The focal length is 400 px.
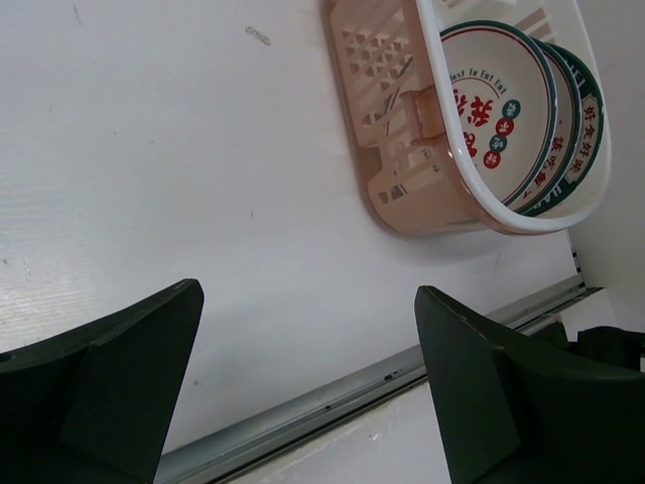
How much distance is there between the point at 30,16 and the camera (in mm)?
316

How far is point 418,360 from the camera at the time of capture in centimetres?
47.7

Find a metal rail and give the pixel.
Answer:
(353, 388)

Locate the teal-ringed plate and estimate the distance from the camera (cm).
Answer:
(587, 131), 41.0 cm

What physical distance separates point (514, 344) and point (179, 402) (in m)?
0.31

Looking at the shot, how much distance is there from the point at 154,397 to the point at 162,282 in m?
0.24

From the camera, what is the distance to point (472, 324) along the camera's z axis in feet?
0.33

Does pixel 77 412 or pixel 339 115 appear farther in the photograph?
pixel 339 115

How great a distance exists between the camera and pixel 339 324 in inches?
16.69

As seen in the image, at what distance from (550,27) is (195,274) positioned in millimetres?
559

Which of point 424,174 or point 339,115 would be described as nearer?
point 424,174

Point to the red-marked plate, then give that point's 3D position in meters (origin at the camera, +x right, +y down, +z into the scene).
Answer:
(494, 101), at (0.168, -0.141, 0.384)

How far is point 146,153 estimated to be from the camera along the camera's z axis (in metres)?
0.35

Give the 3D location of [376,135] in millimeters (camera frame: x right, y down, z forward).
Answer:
(58, -118, 425)

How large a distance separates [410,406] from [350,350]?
10.0 cm

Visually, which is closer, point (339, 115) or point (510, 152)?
point (510, 152)

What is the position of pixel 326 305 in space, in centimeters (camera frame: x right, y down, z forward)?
(0.4, 6.3, 41.9)

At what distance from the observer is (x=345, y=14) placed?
0.44 meters

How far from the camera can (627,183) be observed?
2.280 ft

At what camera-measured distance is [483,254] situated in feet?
1.90
